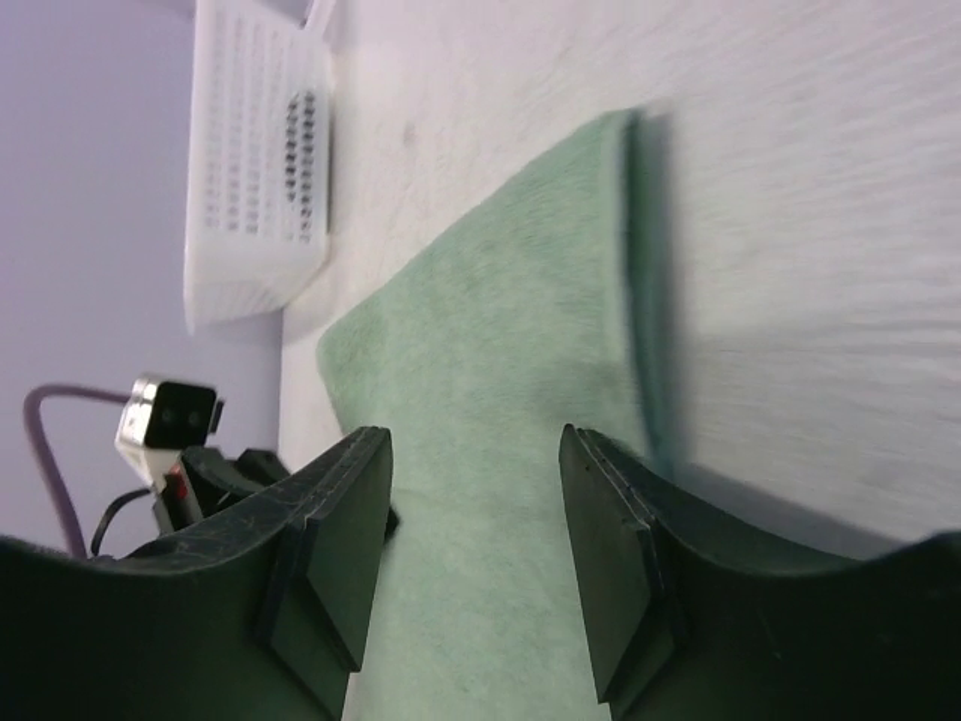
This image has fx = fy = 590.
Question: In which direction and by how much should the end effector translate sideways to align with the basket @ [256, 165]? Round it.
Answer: Just about 16 centimeters left.

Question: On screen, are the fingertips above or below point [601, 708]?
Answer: In the image, the fingertips are above point [601, 708].

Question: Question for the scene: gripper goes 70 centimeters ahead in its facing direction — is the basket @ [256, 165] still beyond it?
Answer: No

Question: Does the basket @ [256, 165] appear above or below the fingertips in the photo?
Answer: The basket @ [256, 165] appears above the fingertips in the photo.

